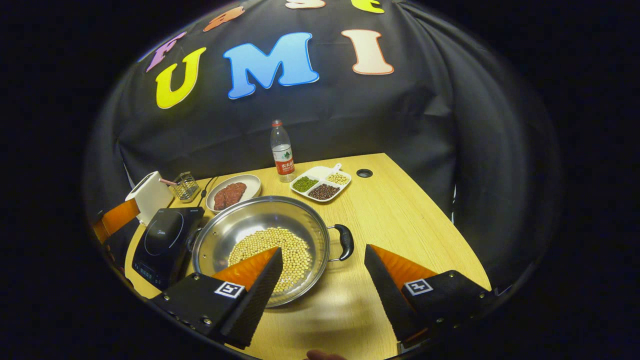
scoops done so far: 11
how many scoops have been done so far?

11 scoops

Would you say the pot near <260, 240> sits under 20 centimeters away from the camera?

no

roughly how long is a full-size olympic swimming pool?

50 meters

the spot at pixel <426, 227> or the spot at pixel <267, 178> nearer to camera

the spot at pixel <426, 227>

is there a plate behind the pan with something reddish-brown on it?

yes, there's a white plate with reddish-brown stuff on it.

Distance between the pot near <260, 240> and the spot at pixel <267, 178> please
[cm] No need to be exact.

33 centimeters

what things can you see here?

metal pan, bottle, plate, divided dish, table, gripper, big letters

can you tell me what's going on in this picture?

a gripper with orange and black jaws is facing a wooden table with a metal pan of small yellowish beads or beans, some dishes and a bottle, in front of a black cloth with colorful letters.

